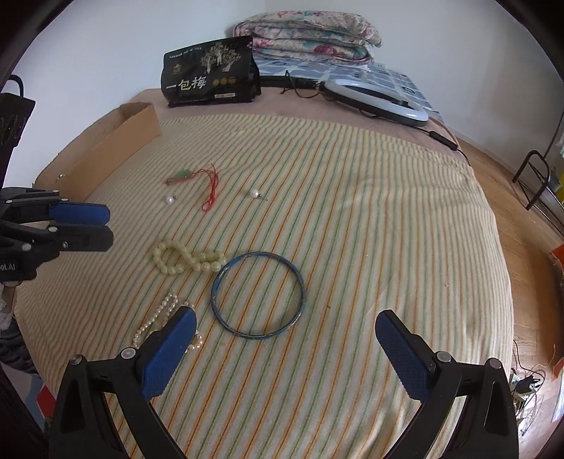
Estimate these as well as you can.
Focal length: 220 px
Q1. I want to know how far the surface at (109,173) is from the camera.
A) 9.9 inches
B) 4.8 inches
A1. A

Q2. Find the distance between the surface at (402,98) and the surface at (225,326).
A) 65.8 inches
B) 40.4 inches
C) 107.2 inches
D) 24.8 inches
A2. D

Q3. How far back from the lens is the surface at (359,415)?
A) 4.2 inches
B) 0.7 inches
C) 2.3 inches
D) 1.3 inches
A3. A

